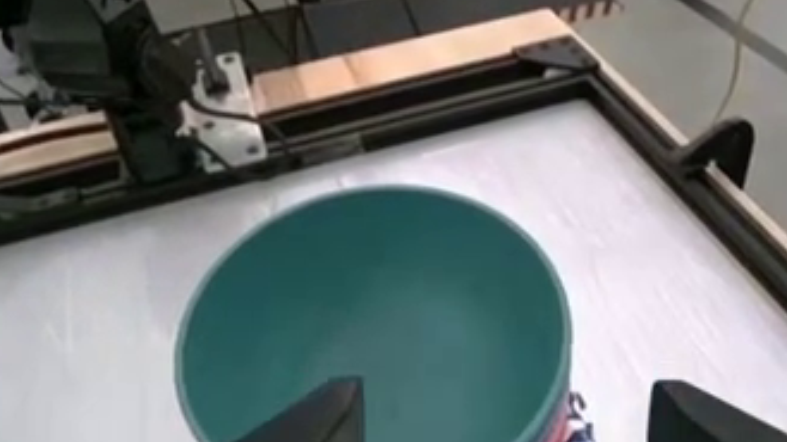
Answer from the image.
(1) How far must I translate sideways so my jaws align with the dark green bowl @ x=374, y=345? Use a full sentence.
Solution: The horizontal offset in the image from the tool tip to the dark green bowl @ x=374, y=345 is 3.7 centimeters to the left.
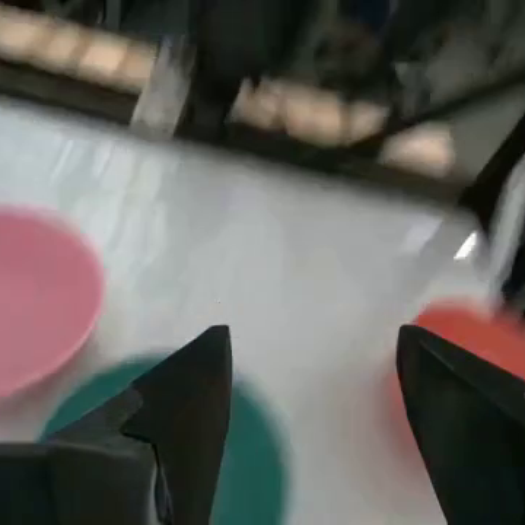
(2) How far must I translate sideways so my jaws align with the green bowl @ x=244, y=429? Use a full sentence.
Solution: The horizontal offset in the image from the tool tip to the green bowl @ x=244, y=429 is 2.9 centimeters to the left.
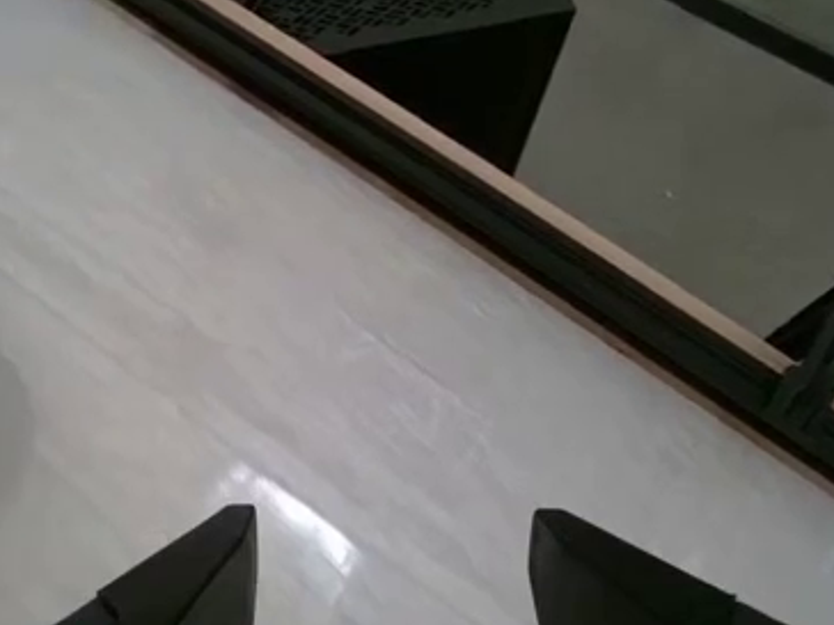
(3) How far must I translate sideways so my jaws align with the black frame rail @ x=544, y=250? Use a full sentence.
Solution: The horizontal offset in the image from the tool tip to the black frame rail @ x=544, y=250 is 10.2 centimeters to the right.
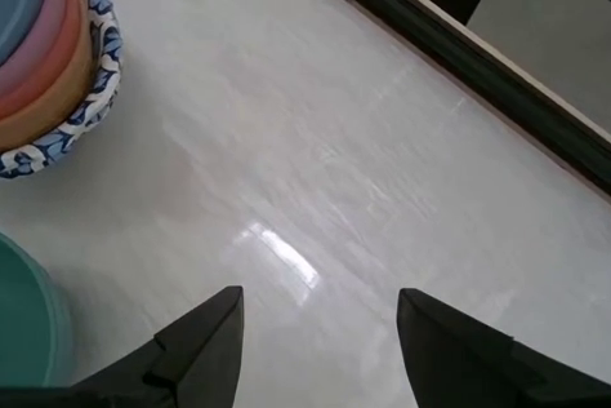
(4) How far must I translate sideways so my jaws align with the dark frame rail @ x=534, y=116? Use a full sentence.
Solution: The horizontal offset in the image from the tool tip to the dark frame rail @ x=534, y=116 is 19.0 centimeters to the right.
